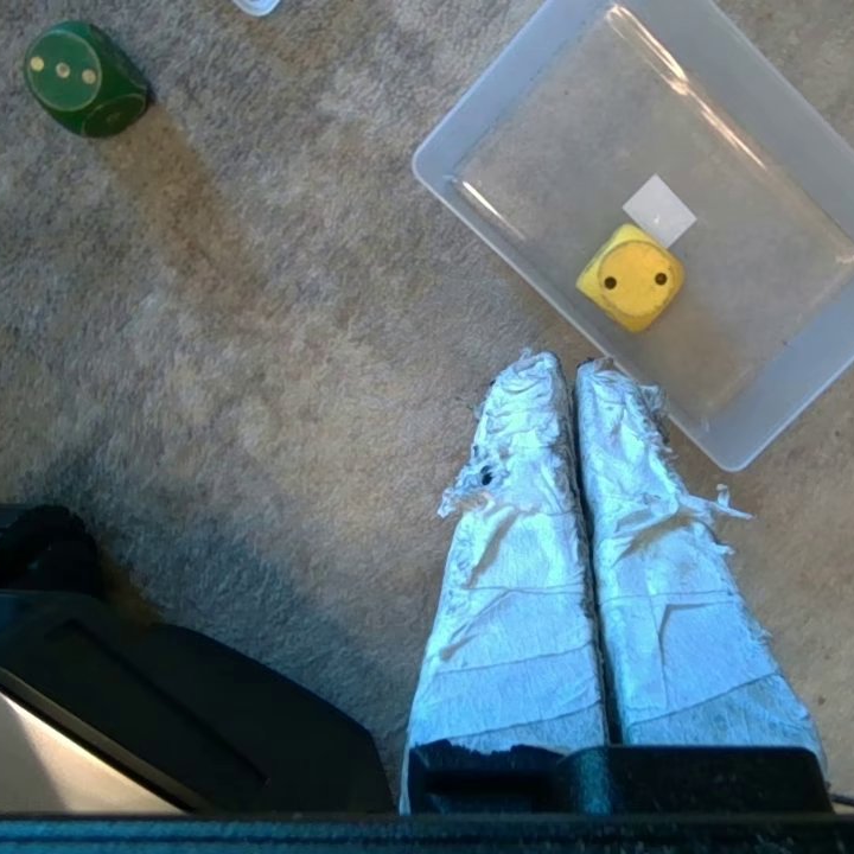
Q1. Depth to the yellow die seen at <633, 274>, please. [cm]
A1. About 45.4 cm.

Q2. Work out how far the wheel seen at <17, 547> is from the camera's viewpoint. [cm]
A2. Somewhere near 45.6 cm.

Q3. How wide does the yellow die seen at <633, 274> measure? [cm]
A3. Probably around 5.3 cm.

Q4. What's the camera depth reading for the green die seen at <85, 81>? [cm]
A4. Approximately 44.0 cm.

